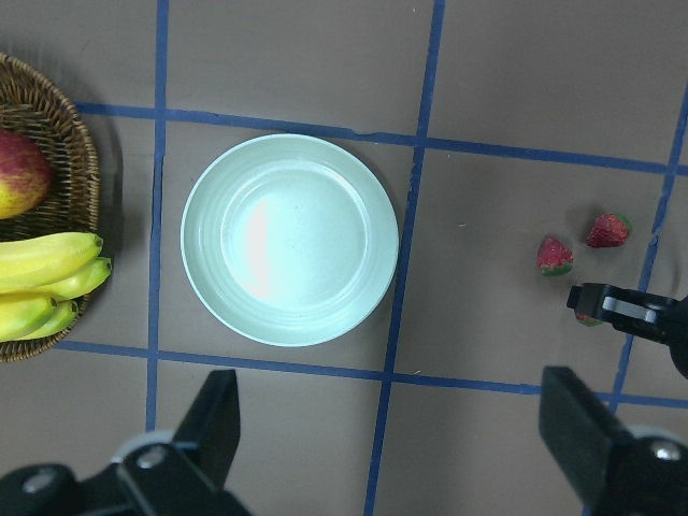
Query: Would the strawberry located at (610,231) sit on the right once the photo is rotated through 180 degrees?
Result: No
Query: If you need the longer item, which of the pale mint plate located at (290,235) or the strawberry located at (610,231) should you not choose?
Result: The strawberry
Query: If a lid made to fit the strawberry located at (610,231) were put over the pale mint plate located at (290,235), would it be too small?
Result: Yes
